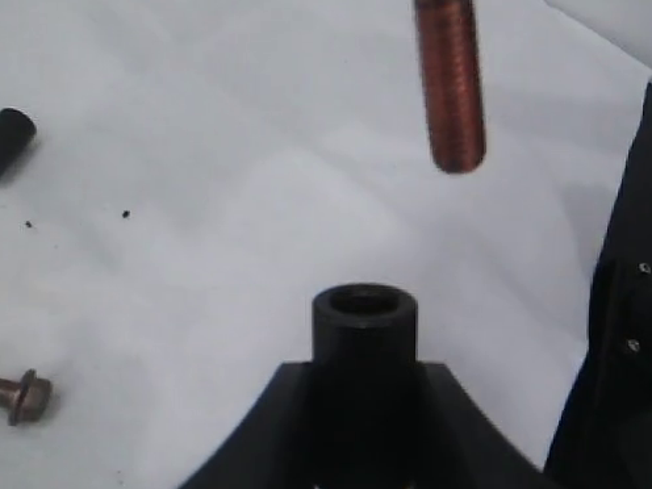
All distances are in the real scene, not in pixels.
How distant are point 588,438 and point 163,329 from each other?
21.2 centimetres

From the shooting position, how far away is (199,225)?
1.006 ft

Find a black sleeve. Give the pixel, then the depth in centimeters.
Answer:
(364,343), 10.3 centimeters

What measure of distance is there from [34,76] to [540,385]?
0.293 meters

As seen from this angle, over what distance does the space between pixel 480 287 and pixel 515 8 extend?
31.0 cm

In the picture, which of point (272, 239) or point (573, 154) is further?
point (573, 154)

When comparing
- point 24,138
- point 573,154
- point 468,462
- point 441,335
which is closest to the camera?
point 468,462

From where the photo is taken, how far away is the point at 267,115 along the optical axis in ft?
1.196

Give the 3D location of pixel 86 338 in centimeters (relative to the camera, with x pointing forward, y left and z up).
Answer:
(25.8, 9.3, -3.6)

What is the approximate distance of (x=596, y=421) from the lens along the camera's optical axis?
328 mm

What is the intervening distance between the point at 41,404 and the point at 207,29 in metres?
0.241

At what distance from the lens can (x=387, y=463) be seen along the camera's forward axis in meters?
0.109

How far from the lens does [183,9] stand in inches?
15.30

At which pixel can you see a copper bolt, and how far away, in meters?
[447, 66], 0.130 meters

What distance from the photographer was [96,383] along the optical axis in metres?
0.251

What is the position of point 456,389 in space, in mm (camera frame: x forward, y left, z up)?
(103, -21, -23)

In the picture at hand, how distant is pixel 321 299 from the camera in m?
0.114

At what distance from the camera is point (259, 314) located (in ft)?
0.958

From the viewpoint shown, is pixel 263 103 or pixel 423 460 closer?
pixel 423 460
